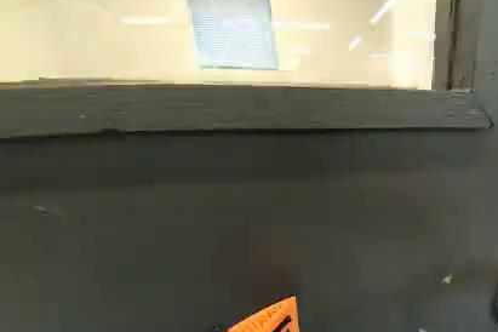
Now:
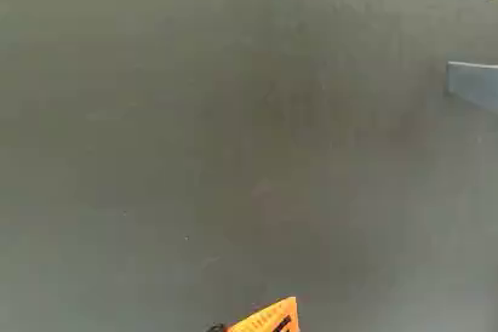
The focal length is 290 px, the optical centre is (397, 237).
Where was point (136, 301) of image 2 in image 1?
out of view
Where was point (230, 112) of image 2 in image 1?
out of view
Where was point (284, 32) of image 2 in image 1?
[304, 320]
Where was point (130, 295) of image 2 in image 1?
out of view
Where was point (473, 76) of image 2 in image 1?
out of view
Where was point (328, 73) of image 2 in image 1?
out of view
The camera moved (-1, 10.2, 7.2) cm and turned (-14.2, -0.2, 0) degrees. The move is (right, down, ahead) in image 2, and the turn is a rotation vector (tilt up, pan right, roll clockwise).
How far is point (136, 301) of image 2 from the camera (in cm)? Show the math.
Same point in image 1: out of view, so can't triangulate
Depth by eye: about 20.2 cm
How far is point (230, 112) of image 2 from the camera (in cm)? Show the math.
Same point in image 1: out of view, so can't triangulate
Depth by eye: about 14.8 cm
